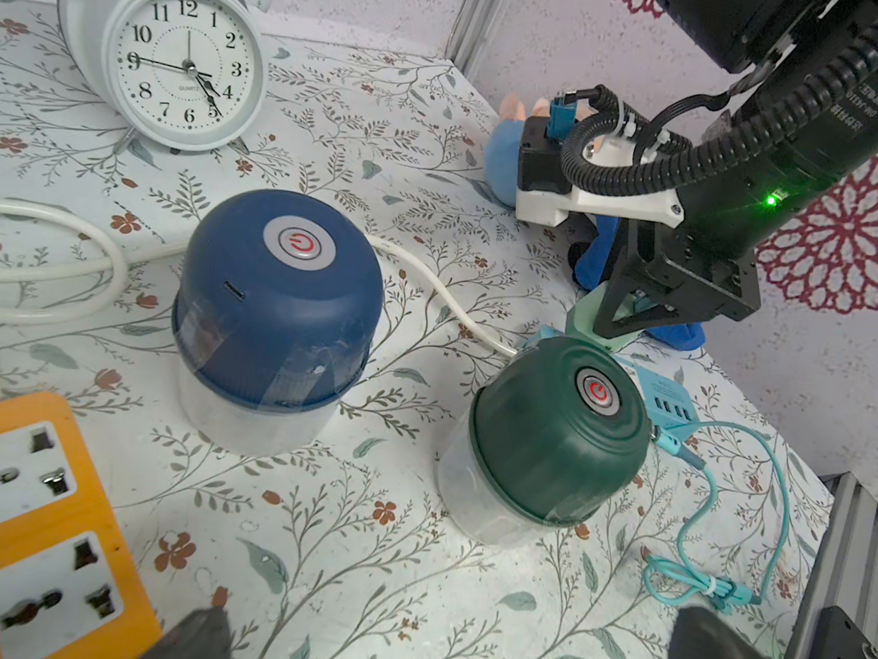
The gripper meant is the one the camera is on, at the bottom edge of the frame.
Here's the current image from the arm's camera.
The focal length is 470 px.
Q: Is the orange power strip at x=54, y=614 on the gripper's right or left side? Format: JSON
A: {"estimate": "left"}
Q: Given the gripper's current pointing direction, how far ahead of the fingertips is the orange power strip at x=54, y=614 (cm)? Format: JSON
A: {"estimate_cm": 5.0}
